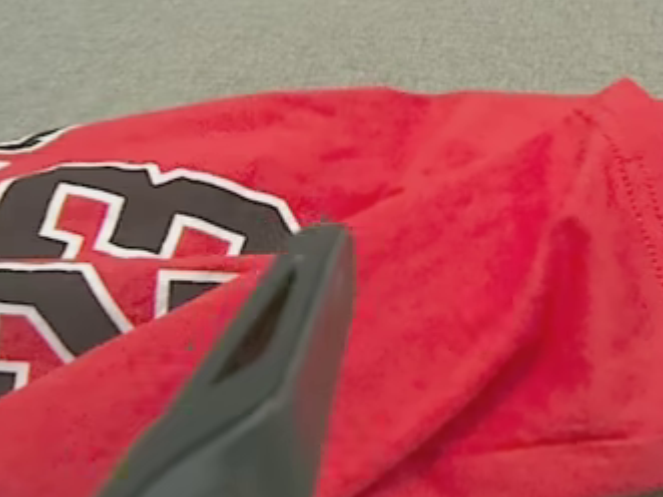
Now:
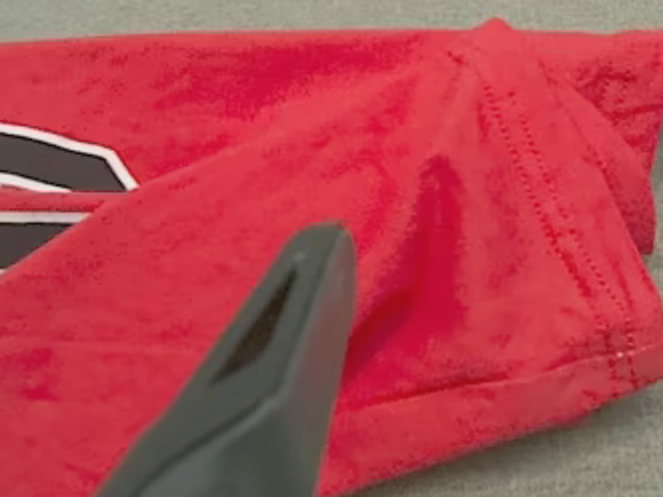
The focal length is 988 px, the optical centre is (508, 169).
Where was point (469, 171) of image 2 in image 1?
[597, 232]
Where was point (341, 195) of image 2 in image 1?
[465, 244]
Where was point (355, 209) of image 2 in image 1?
[494, 266]
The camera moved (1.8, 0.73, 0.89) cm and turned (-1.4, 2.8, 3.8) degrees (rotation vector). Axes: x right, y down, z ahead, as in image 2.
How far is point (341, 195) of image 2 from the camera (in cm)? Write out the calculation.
Match in image 1: (465, 244)
Lens distortion: small
Without the rotation = (465, 244) rotated by (1.4, -2.8, -3.8) degrees = (421, 224)
Shift in x = 421 - 341 = 80 px
Pixels from centre = 421 - 508 = -87 px
Depth = (focal length * move right - pixels from centre * move ahead) / shift = (988 * 1.8 - (-87) * 0.89) / 80 = (1778.4 - (-77.43)) / 80 = 1855.83 / 80 = 23.2 cm
